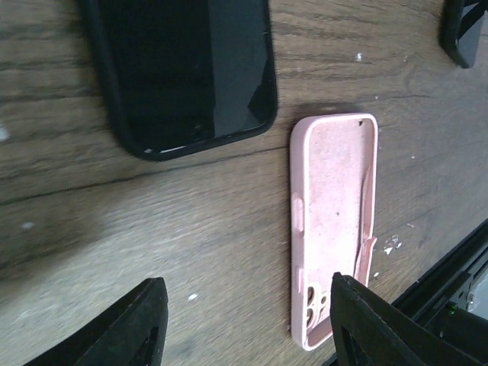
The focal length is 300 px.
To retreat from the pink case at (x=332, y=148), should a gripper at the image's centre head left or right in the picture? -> left
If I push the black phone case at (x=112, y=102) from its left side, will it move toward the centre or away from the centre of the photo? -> toward the centre
